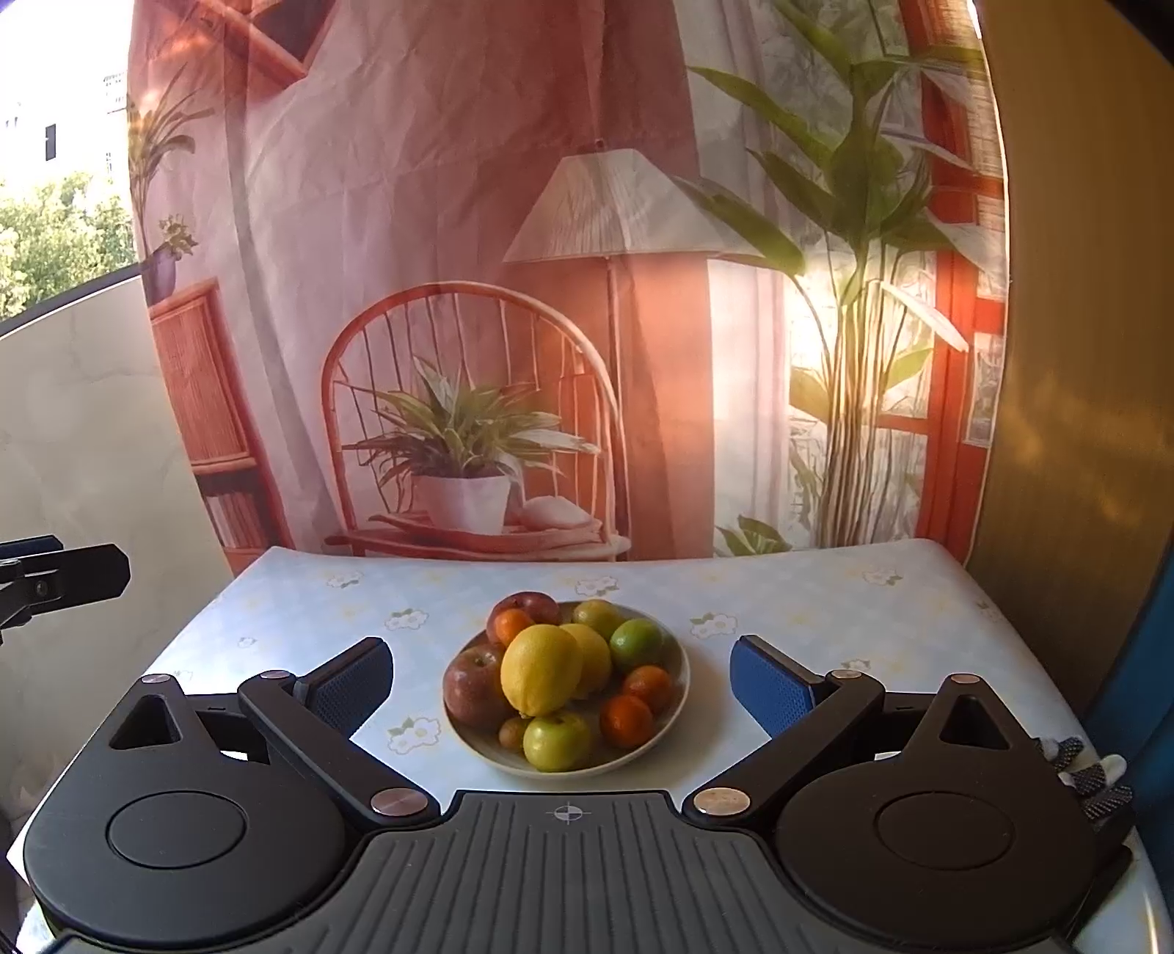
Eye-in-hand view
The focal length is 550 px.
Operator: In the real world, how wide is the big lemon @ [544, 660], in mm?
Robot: 55 millimeters
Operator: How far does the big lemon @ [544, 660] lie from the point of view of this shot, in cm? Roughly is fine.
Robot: 35 centimeters
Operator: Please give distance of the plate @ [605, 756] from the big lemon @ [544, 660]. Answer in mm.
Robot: 87 millimeters
